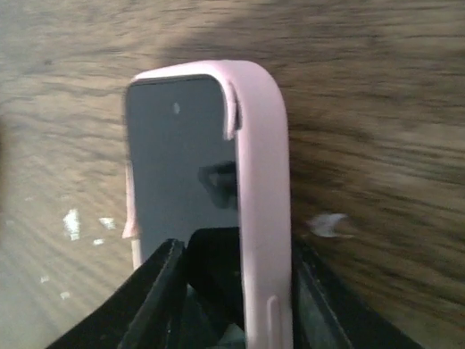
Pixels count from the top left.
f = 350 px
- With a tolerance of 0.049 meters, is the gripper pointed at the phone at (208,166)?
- yes
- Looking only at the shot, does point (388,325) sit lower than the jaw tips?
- yes
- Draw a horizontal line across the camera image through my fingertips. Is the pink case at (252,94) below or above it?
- above
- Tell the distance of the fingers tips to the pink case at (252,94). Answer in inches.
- 1.9 inches
